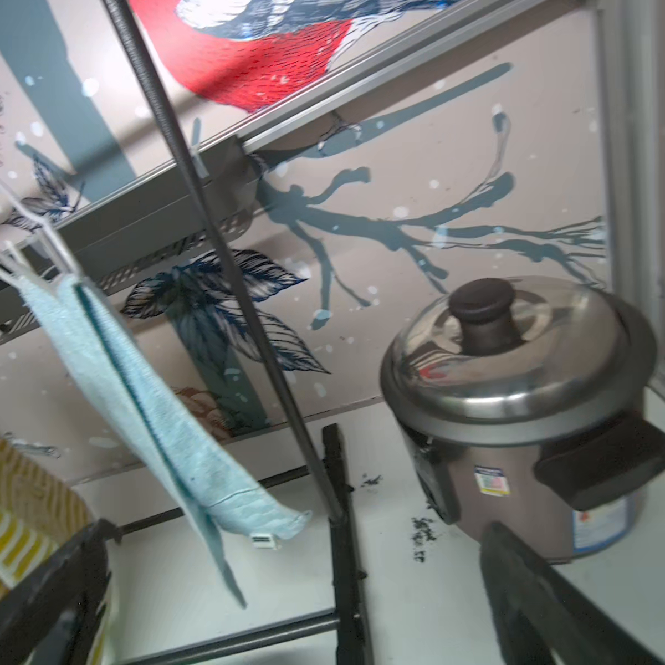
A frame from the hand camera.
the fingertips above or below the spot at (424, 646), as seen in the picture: Above.
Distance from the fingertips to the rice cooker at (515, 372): 23.8 cm.
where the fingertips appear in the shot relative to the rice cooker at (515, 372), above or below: Below.
